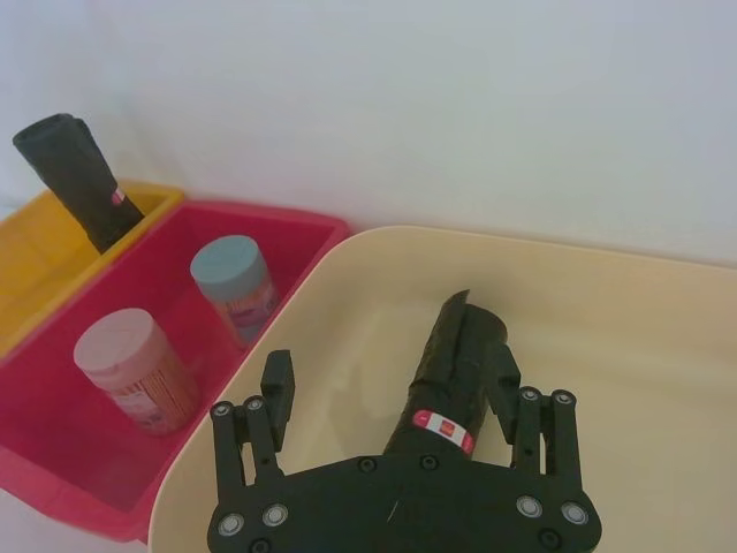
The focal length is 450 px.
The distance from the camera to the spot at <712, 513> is 22 cm.
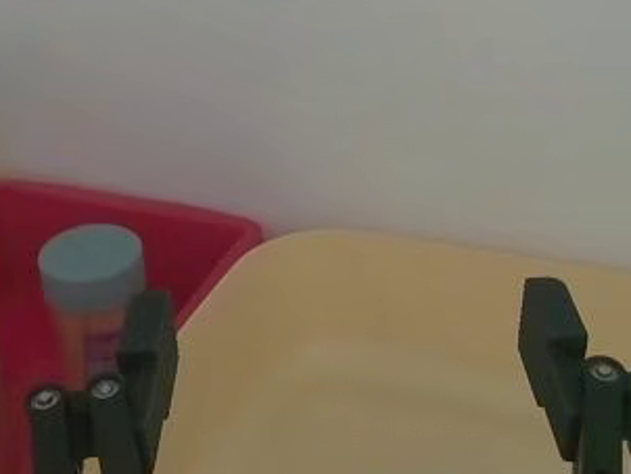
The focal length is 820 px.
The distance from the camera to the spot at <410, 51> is 39 cm.
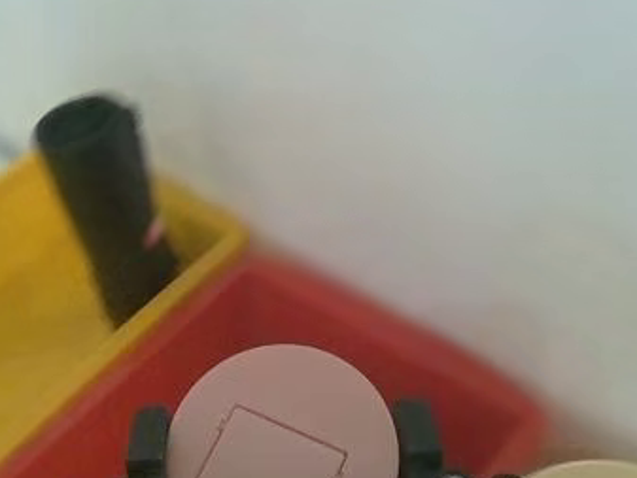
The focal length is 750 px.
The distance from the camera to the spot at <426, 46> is 28 cm.
